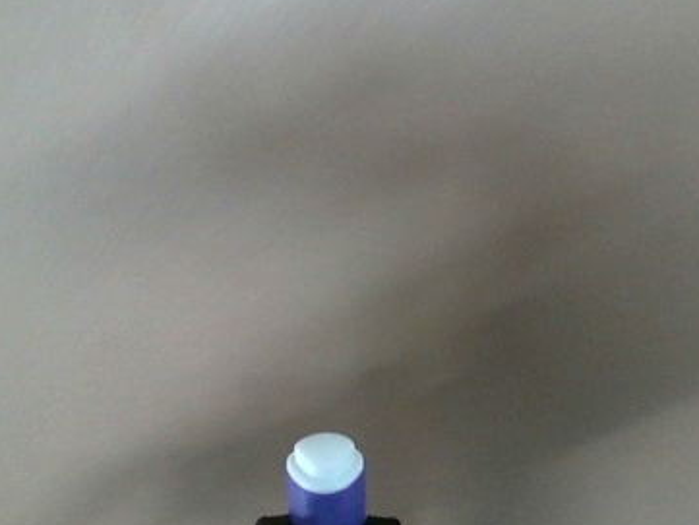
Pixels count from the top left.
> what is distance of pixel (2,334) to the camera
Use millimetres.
approx. 175 mm
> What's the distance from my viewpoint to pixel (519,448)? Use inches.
approx. 7.1 in
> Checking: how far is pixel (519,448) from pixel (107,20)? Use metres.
approx. 0.133 m
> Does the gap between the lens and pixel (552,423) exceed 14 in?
nope
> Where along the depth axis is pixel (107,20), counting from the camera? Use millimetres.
approx. 155 mm
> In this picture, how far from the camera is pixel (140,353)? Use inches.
approx. 6.9 in
